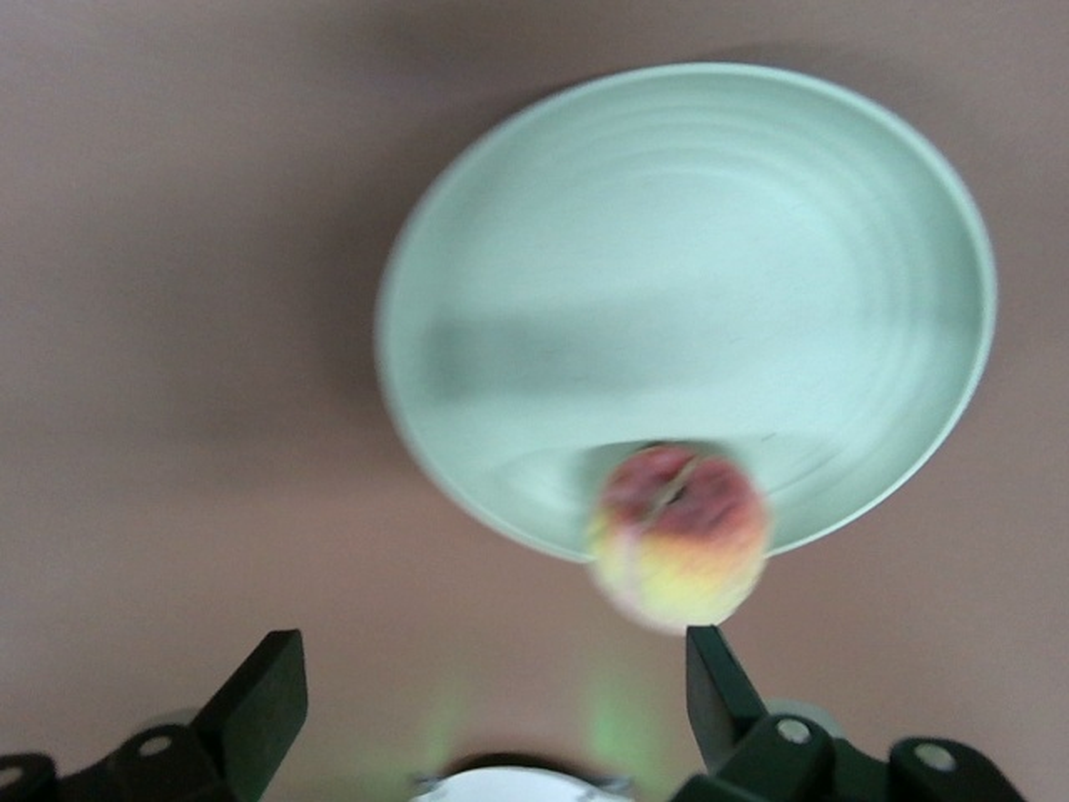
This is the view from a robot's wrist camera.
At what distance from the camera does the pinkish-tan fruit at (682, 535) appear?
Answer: approx. 24 centimetres
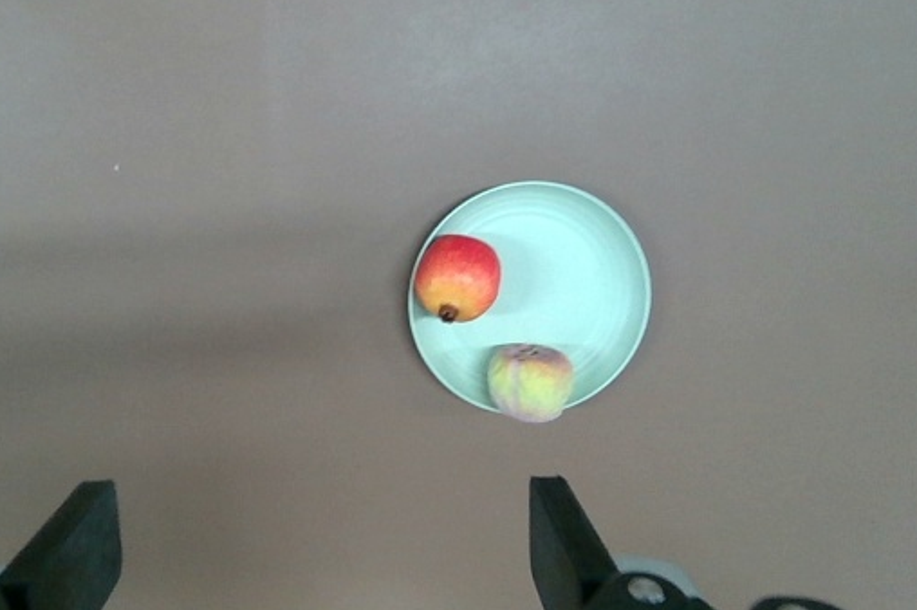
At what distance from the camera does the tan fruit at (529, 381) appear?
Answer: approx. 61 centimetres
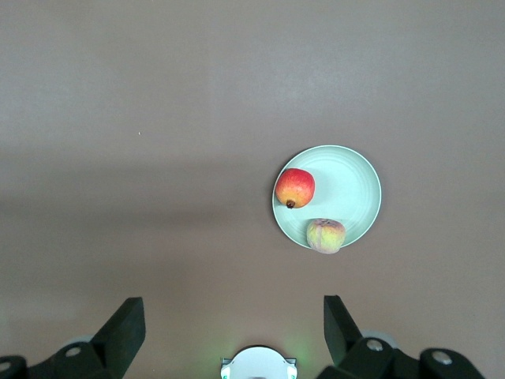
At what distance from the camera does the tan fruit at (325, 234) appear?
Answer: approx. 59 centimetres
